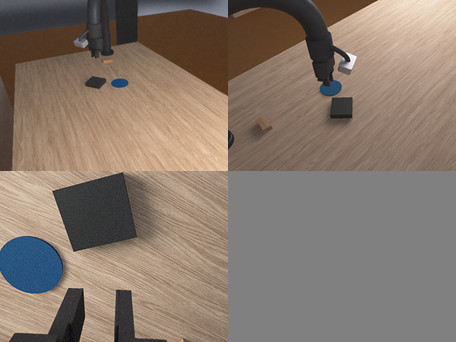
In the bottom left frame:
Is the coaster seen at (30,264) located on the left relative to the gripper in this image? Yes or no? Yes.
would 9.5 centimetres of forward travel leave the gripper short of the coaster seen at (30,264)
Yes or no? Yes.
